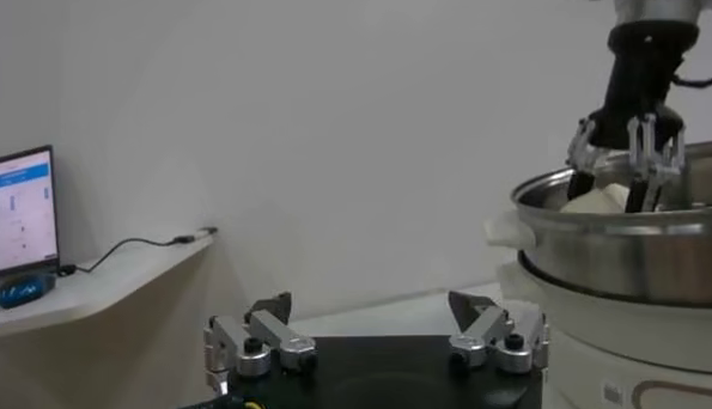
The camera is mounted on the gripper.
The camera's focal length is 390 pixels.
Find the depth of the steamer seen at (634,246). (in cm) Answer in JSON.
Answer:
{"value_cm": 29.6}
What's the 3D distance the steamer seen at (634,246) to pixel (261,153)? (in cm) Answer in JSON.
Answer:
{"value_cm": 60.2}
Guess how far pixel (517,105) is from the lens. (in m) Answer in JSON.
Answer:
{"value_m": 0.696}
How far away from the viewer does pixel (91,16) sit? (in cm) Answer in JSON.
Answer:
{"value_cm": 71.4}
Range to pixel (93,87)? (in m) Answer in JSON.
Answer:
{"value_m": 0.736}
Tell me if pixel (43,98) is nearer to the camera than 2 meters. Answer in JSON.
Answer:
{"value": true}
